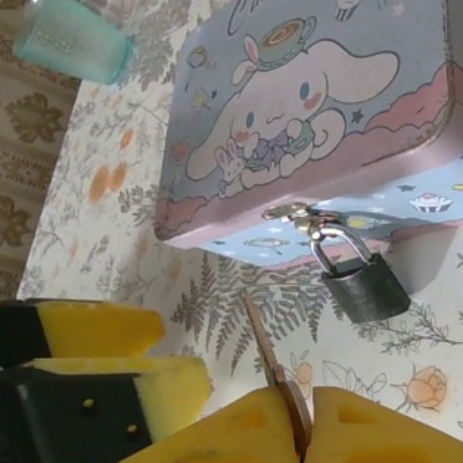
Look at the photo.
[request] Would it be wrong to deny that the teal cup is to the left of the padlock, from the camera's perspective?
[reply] yes
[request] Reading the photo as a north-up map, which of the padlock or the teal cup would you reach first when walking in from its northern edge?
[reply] the teal cup
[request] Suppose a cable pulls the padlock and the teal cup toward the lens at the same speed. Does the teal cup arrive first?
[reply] no
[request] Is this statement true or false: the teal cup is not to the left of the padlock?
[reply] false
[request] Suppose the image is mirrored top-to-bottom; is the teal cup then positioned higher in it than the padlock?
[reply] no
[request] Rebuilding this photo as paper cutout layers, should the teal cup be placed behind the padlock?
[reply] yes
